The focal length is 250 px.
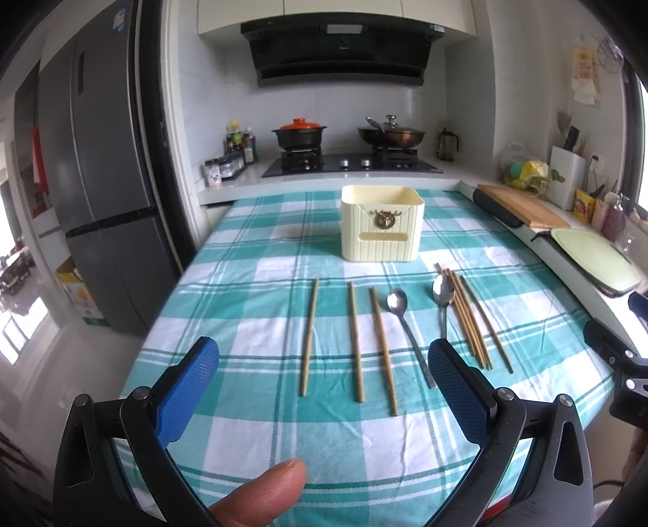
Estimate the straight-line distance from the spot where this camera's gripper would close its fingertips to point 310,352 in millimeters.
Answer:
219

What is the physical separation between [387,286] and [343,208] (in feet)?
0.544

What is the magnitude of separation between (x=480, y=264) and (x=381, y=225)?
250 millimetres

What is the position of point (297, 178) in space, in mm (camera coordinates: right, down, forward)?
(-90, -330, 877)

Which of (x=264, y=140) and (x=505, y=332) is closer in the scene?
(x=505, y=332)

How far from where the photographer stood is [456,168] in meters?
1.025

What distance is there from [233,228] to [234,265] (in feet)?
0.679

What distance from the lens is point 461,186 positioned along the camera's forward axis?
83.5 centimetres

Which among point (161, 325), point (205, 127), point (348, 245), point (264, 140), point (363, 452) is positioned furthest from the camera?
point (264, 140)

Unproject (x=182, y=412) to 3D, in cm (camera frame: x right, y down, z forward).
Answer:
(-5.2, 5.4, 7.2)

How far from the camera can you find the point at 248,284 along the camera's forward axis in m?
0.468

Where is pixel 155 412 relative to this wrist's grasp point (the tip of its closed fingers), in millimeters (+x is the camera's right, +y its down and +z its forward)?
(-53, 11, -73)

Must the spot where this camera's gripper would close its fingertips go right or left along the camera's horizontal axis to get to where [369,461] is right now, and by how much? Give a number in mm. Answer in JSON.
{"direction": "right", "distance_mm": 50}

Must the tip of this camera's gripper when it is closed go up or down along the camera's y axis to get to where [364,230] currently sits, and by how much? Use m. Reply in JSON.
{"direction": "up", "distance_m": 0.108}

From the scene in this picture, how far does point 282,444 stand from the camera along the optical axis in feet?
0.731

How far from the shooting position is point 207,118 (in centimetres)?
88.9

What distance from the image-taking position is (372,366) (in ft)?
1.008

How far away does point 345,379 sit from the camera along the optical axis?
0.295 m

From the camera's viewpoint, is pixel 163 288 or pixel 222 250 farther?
pixel 163 288

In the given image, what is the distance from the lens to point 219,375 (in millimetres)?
303

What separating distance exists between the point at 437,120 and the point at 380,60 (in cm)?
51.1

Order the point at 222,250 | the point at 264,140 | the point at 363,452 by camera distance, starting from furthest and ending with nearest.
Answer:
1. the point at 264,140
2. the point at 222,250
3. the point at 363,452

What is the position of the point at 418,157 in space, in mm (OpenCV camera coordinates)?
(553, -635, 1252)

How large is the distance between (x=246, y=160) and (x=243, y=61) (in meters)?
0.620

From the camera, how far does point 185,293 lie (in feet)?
1.481

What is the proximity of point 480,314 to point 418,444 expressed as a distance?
0.821 ft
